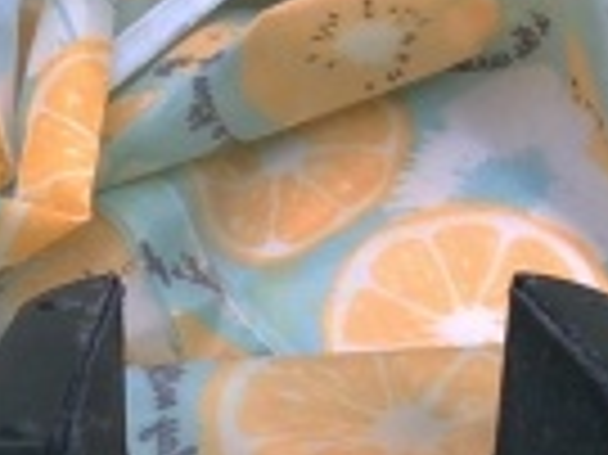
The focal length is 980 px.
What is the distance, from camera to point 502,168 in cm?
18.4

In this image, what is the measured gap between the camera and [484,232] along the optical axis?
0.177 m

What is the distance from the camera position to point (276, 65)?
18.0cm

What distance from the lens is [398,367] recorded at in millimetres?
139

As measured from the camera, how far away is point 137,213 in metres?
0.181

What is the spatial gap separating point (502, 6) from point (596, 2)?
21 mm

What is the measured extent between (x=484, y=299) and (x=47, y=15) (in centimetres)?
9.2

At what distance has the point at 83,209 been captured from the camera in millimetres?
162

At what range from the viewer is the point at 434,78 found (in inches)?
7.69

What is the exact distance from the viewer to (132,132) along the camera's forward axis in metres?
0.179

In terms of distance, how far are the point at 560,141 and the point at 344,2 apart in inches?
1.86

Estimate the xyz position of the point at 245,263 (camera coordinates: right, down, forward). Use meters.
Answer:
(-0.011, 0.007, 0.182)

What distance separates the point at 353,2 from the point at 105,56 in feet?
0.148

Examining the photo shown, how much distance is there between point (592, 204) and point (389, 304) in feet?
0.131

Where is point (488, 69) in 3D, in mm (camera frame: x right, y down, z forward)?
(35, -29, 192)

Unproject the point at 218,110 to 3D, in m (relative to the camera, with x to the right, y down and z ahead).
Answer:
(-0.016, -0.021, 0.182)

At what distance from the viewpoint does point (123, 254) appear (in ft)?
0.581

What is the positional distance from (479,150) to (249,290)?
0.165 feet
